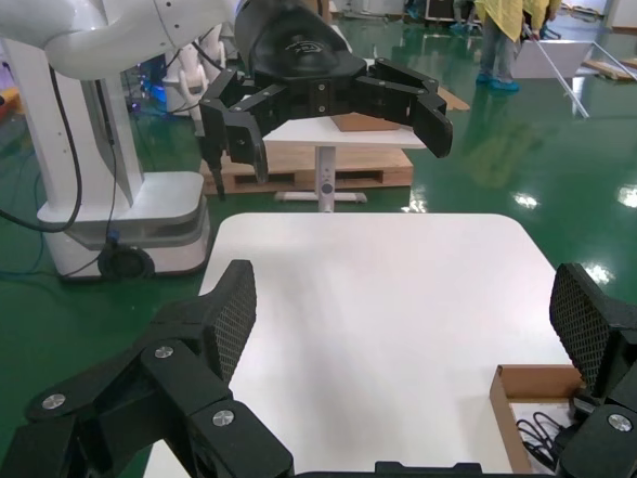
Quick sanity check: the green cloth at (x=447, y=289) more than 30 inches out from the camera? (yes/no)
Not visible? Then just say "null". null
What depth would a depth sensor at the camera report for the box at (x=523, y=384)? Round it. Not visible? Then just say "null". ~21 inches
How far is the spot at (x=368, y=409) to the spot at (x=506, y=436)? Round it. ~6 inches
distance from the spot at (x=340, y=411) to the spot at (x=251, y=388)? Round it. ~4 inches
